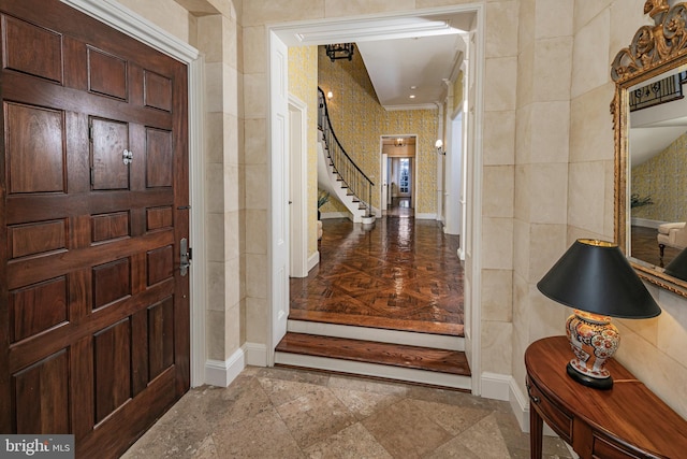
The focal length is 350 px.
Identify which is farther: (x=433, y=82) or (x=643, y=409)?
(x=433, y=82)

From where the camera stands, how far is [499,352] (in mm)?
2385

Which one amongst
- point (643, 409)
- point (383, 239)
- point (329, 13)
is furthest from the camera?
point (383, 239)

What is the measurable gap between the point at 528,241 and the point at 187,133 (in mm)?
2272

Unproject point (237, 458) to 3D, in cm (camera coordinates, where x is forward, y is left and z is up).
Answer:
(191, 57, -124)

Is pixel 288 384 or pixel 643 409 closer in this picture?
pixel 643 409

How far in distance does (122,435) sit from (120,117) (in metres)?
1.71

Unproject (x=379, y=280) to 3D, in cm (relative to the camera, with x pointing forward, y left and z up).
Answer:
(439, -45, -63)

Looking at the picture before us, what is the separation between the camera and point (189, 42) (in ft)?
7.70

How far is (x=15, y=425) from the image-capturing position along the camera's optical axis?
140 centimetres

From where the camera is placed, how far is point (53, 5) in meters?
1.50

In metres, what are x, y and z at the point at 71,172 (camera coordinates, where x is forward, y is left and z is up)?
(1.59, 1.23, 0.26)

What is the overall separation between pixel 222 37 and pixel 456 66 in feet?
18.5

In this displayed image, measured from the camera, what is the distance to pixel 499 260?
235 cm

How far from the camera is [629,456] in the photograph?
1071mm

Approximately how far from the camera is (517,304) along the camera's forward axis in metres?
2.25

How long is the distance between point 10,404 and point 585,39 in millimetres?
3103

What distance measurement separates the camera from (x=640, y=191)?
1.42m

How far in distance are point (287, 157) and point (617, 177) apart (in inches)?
100

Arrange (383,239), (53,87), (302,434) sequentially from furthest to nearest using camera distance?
(383,239) > (302,434) > (53,87)

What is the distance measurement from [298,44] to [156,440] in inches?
114

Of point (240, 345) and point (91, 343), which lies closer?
point (91, 343)

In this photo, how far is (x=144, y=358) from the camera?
2.07 meters
